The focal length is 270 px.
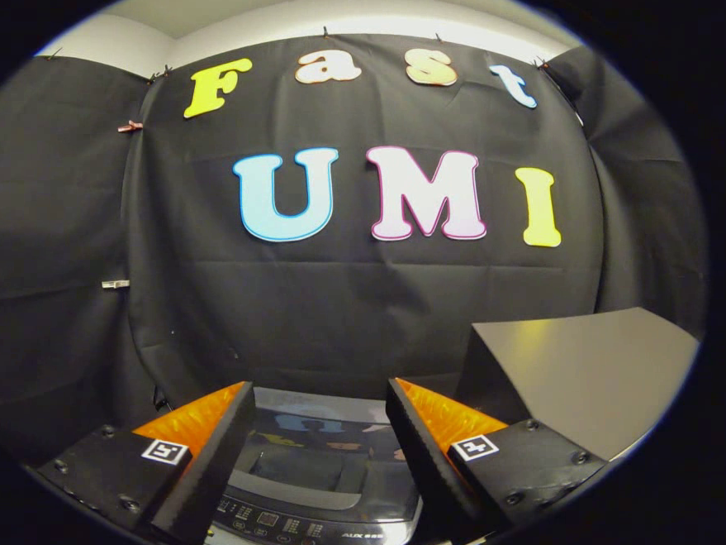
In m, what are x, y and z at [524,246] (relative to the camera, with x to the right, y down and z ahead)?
(0.443, -0.082, 0.638)

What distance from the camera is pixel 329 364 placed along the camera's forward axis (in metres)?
0.65

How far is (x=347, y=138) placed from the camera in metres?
0.62

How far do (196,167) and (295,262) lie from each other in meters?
0.46

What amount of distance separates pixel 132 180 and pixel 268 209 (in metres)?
0.57

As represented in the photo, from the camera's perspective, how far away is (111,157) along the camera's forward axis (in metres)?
0.57

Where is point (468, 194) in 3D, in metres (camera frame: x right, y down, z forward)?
(0.276, -0.225, 0.633)

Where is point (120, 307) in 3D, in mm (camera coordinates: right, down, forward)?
(-795, 131, 622)

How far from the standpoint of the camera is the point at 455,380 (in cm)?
64.3

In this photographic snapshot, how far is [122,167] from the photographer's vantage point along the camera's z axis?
2.034 feet

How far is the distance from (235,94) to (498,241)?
931mm

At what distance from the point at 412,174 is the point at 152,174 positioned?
81.5 centimetres

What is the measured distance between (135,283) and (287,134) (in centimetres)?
68.9

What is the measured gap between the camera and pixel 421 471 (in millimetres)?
75

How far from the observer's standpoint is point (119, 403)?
537mm

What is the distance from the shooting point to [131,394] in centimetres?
59.4

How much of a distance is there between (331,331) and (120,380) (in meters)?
0.79

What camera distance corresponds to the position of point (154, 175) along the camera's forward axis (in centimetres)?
63.5
